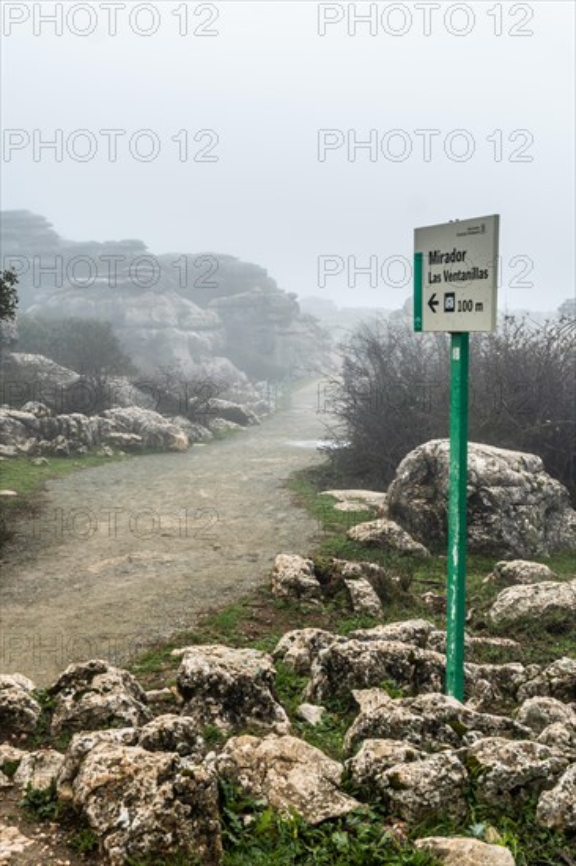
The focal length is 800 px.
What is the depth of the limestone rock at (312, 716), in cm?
642.6
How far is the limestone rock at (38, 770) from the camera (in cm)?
474.2
